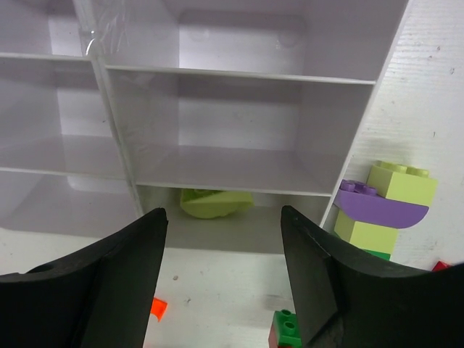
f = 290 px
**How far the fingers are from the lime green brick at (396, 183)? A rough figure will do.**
0.12 meters from the fingertips.

